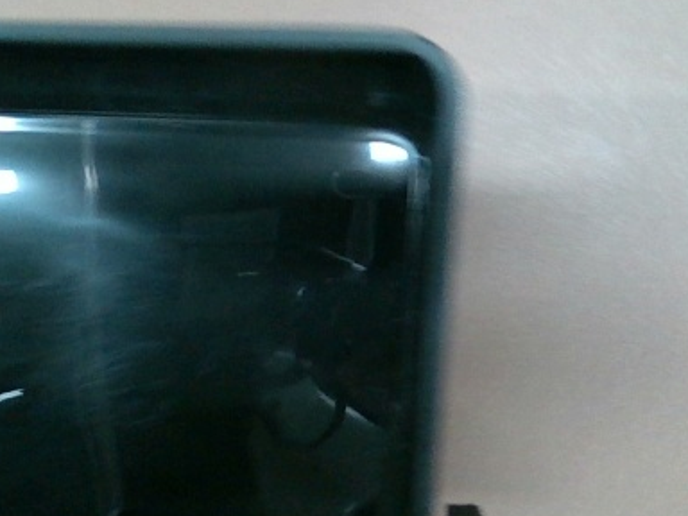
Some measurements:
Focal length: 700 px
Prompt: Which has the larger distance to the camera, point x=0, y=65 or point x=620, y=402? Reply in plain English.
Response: Point x=620, y=402 sits farther back.

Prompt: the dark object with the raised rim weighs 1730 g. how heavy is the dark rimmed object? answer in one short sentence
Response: it weighs 1730 g.

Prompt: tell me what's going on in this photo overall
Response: it's a blurry close-up of the rounded corner of a dark, shiny object with a raised rim, sitting on a plain pinkish-beige surface. bright spots and faint shapes are reflected in its glossy face. a bit of something small and dark peeks in at the bottom edge.

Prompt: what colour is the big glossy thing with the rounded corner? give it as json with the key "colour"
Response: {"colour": "black"}

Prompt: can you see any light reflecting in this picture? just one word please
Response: yes

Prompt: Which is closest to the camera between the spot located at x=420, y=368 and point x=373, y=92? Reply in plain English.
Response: Should be point x=373, y=92.

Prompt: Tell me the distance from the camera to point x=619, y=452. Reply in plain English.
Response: 22.8 cm, roughly.

